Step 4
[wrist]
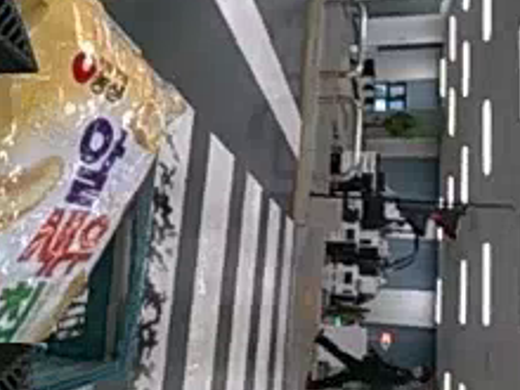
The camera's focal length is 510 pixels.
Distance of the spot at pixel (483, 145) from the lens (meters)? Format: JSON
{"value_m": 8.79}
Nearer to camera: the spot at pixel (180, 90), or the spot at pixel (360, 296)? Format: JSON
{"value": "spot at pixel (180, 90)"}
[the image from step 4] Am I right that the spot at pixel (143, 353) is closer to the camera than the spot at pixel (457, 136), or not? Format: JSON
{"value": true}
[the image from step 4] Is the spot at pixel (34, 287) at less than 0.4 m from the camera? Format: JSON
{"value": true}
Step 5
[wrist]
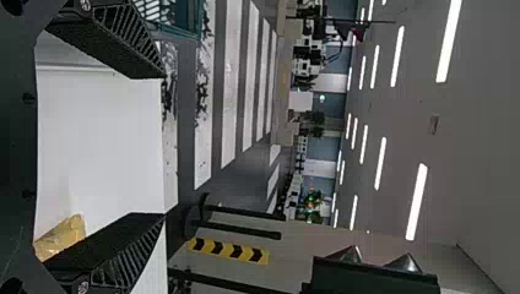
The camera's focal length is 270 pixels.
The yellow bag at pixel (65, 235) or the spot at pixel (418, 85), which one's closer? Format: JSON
{"value": "yellow bag at pixel (65, 235)"}
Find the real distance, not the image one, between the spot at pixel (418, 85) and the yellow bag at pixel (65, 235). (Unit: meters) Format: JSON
{"value_m": 5.02}
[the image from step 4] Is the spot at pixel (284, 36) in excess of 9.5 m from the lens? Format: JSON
{"value": false}
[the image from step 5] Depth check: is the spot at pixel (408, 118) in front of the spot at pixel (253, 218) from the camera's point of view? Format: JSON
{"value": false}
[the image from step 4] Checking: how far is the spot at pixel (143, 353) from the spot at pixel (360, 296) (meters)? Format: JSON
{"value_m": 8.00}
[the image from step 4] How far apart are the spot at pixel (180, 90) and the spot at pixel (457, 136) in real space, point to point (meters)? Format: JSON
{"value_m": 9.66}
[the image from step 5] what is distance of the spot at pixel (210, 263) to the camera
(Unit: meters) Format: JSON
{"value_m": 2.55}
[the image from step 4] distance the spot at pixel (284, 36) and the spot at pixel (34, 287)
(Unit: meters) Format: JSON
{"value_m": 5.50}
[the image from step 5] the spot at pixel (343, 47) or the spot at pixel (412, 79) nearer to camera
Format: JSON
{"value": "spot at pixel (412, 79)"}
